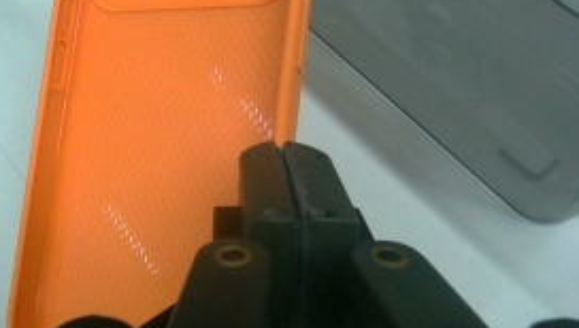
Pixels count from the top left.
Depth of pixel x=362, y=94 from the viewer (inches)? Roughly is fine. 9 in
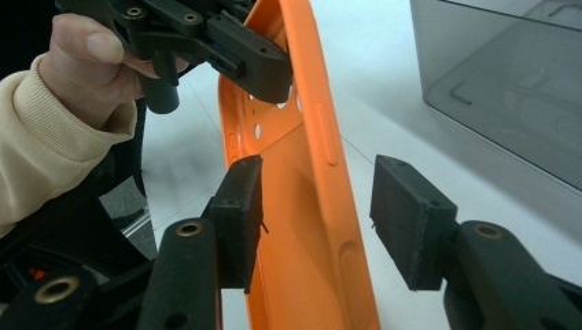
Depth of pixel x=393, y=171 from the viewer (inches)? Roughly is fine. 3 in
